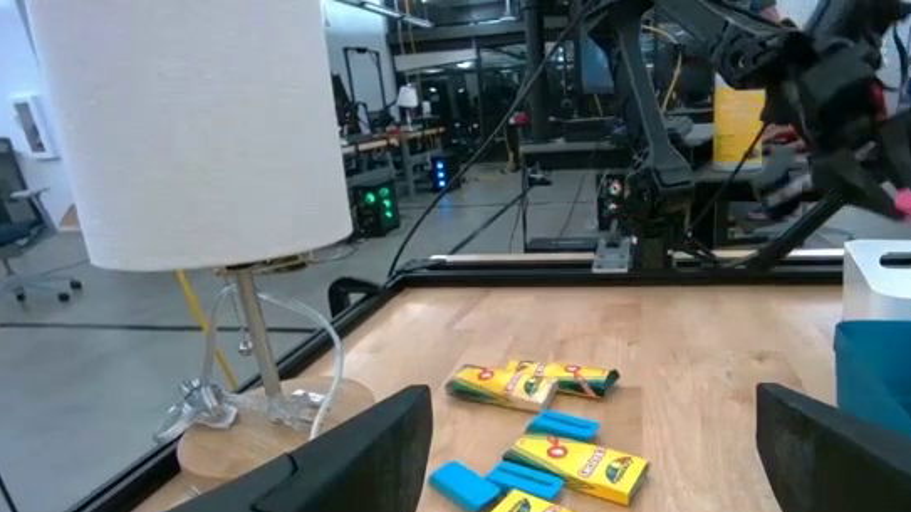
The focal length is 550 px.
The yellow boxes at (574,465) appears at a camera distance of 37cm.
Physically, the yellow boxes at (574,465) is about 10cm in length.
